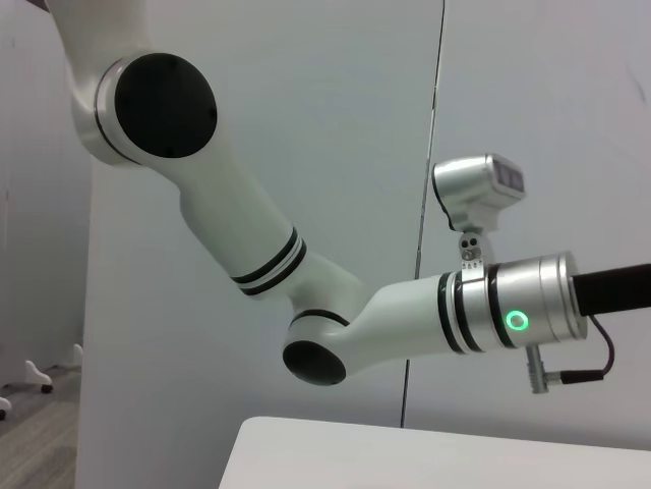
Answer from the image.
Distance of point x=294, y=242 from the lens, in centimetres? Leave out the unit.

45.7

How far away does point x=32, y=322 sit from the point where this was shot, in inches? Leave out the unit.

155.1

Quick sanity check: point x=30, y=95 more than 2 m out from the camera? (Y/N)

Y

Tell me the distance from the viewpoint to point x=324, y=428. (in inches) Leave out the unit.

29.4

